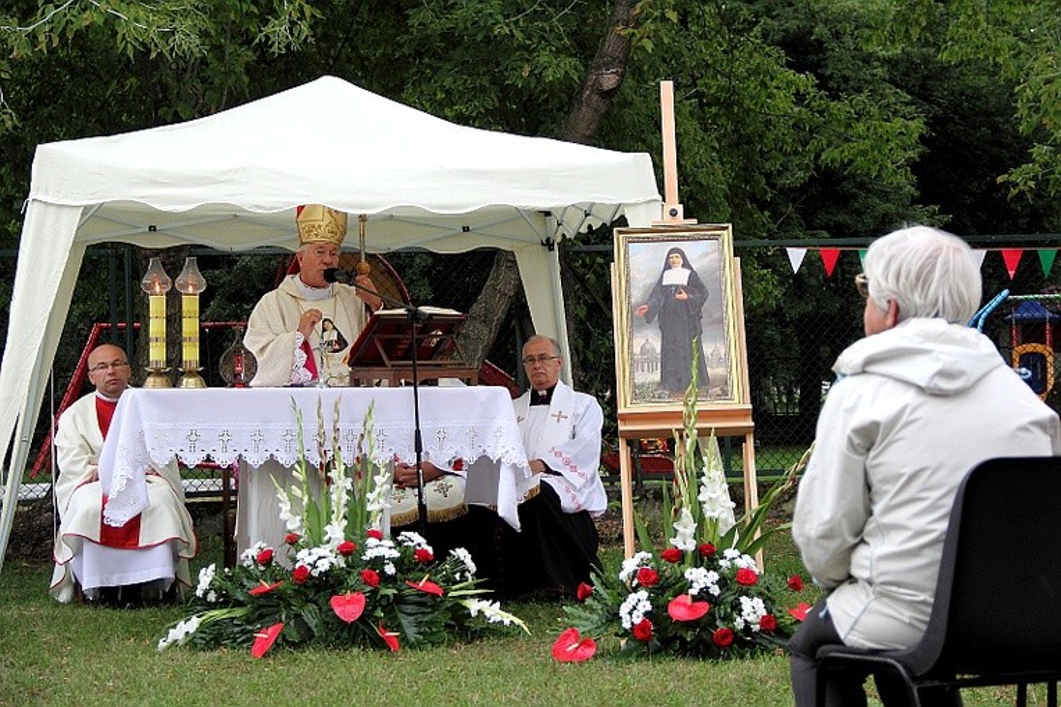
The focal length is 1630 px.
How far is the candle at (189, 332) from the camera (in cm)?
819.5
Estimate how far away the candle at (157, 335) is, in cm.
820.3
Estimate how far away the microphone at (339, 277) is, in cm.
730.1
